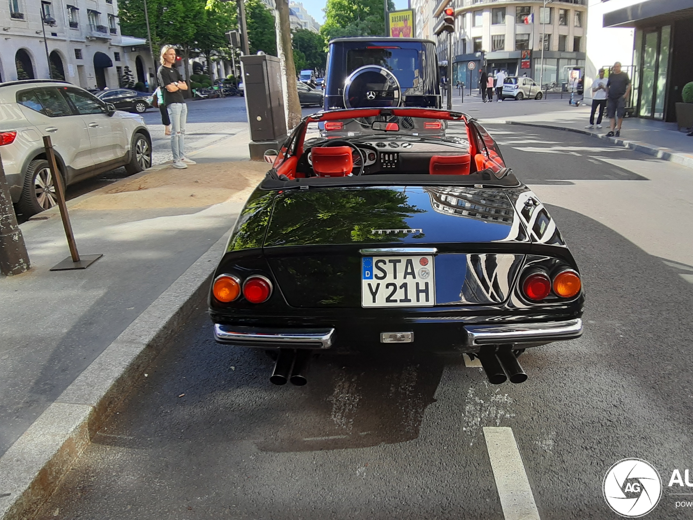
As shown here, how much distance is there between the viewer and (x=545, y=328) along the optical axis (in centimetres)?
273

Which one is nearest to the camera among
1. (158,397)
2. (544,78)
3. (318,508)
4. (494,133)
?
(318,508)

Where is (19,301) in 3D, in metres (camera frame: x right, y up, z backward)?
(-2.45, -0.31, -4.60)

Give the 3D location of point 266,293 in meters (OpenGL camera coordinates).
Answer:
(-0.37, -0.15, -2.79)

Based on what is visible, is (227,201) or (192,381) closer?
(192,381)

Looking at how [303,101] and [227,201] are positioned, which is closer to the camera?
[227,201]

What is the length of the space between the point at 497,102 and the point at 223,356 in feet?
118

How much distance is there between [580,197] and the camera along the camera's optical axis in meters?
8.28

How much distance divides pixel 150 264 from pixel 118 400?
2243 mm

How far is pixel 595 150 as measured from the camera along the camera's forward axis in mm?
13453

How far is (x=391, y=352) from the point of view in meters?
2.78

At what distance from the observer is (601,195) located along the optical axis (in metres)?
8.41

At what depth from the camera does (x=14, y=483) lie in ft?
8.06

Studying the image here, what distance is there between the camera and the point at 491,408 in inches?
122

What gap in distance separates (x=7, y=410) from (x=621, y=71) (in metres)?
16.0

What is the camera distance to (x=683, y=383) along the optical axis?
3239mm

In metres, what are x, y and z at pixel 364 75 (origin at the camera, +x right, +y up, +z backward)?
(0.35, 3.49, -11.45)

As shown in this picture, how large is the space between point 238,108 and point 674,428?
101 ft

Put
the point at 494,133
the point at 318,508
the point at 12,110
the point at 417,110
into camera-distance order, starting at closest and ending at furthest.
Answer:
the point at 318,508 < the point at 417,110 < the point at 12,110 < the point at 494,133

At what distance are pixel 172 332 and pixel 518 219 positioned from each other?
2.40 m

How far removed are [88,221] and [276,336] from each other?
5093mm

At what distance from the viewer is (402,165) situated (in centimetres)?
478
